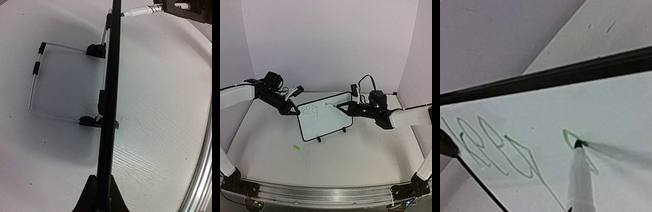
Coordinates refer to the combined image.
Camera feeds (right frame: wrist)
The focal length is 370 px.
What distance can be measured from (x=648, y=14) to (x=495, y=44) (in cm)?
31.0

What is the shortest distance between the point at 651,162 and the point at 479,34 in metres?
0.616

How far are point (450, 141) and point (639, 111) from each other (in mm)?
174

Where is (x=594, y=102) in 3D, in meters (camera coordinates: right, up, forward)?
(0.016, 0.001, 0.123)

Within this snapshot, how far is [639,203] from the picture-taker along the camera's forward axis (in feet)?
0.495

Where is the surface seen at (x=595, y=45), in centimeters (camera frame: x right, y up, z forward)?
(7.9, 9.7, 59.3)

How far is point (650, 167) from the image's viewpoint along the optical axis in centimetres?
12.8

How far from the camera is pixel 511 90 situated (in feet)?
0.500

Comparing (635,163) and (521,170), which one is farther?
(521,170)

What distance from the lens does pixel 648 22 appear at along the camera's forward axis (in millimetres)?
525

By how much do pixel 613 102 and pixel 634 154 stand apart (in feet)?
0.079

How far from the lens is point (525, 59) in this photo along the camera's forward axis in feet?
2.456

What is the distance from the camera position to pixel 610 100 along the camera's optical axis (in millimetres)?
117

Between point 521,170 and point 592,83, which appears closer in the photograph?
point 592,83

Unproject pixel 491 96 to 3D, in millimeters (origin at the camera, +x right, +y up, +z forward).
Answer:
(-25, 4, 169)

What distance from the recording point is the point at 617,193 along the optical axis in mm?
156

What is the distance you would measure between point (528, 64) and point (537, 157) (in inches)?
23.01

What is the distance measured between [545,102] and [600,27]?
49.9cm

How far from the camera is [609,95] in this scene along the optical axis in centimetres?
11.6

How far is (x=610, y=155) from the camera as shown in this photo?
0.456 ft
